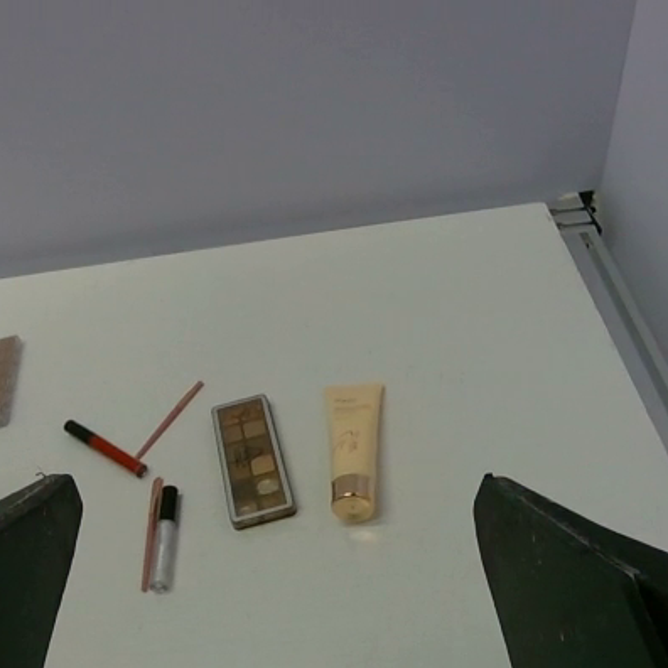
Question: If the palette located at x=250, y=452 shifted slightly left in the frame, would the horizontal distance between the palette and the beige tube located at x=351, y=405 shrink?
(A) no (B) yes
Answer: (A) no

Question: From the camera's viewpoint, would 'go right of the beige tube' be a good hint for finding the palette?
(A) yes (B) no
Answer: (B) no

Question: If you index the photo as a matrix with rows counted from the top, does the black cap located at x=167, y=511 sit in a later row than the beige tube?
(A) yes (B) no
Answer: (A) yes

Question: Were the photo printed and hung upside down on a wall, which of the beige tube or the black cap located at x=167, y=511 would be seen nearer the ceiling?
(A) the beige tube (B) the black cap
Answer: (B) the black cap

